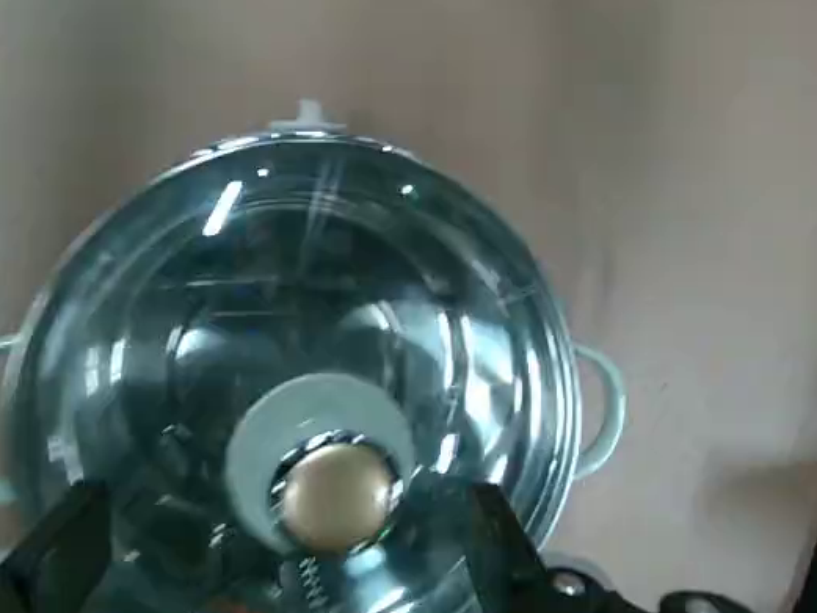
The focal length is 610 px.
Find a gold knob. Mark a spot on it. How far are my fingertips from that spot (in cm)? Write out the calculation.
Where the fingertips would meet: at (292, 491), depth ≈ 15.6 cm
Gold knob: at (331, 493), depth ≈ 19.6 cm
Forward = object depth - fingertip depth = 19.6 - 15.6 = 4.0 cm
Right of the fingertips ≈ 1.1 cm
Down from the fingertips ≈ 1.4 cm
Total distance = sqrt(forward^2 + right^2 + down^2) = sqrt(4.0^2 + 1.1^2 + 1.4^2) = 4.4 cm
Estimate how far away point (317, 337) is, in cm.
24.6
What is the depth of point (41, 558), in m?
0.108
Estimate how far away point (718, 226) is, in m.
0.427
